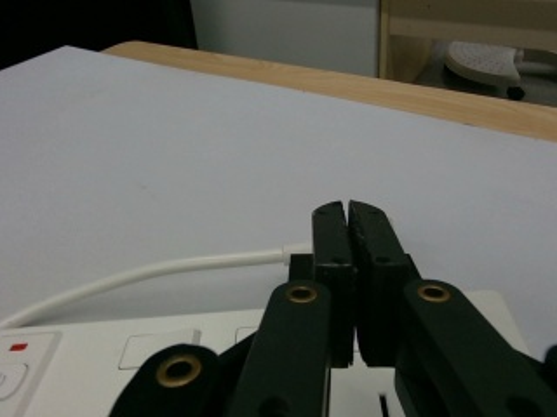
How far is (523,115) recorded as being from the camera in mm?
321

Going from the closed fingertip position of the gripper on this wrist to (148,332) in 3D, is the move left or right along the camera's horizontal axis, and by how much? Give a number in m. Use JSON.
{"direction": "left", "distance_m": 0.070}

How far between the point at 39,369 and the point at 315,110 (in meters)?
0.263

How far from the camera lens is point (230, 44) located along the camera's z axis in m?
1.632

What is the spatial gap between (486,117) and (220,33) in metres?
1.521

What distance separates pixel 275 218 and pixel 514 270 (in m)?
0.134

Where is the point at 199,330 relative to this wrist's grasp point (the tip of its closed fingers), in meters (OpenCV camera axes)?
(-0.050, 0.042, 0.042)

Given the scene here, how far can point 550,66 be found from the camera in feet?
5.281

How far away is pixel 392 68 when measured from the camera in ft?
4.648

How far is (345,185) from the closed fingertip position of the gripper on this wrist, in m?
0.143

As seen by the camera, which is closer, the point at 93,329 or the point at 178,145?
the point at 93,329

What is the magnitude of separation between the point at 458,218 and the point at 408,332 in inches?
6.67

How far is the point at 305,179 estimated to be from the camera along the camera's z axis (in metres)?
0.259

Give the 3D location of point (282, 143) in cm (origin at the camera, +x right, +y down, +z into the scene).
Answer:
(0.4, -5.1, 29.7)

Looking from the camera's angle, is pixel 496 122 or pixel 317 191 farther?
pixel 496 122

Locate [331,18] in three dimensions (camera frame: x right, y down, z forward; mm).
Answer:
(192, -683, 1339)

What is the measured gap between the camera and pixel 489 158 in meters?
0.250

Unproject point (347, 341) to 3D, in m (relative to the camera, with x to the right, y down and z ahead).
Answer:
(0.014, 0.027, 0.076)

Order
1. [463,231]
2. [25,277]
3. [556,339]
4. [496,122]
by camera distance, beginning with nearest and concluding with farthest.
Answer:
1. [556,339]
2. [463,231]
3. [25,277]
4. [496,122]

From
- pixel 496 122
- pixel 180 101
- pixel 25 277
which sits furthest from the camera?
pixel 180 101

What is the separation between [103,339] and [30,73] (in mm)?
466

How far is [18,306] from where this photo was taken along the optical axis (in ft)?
0.687

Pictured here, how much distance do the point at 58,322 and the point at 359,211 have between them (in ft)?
0.570

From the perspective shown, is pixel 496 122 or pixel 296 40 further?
pixel 296 40

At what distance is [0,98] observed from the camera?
44.2cm

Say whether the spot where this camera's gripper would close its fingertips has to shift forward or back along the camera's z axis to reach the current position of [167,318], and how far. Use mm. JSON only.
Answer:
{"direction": "forward", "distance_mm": 49}

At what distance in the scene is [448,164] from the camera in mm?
252
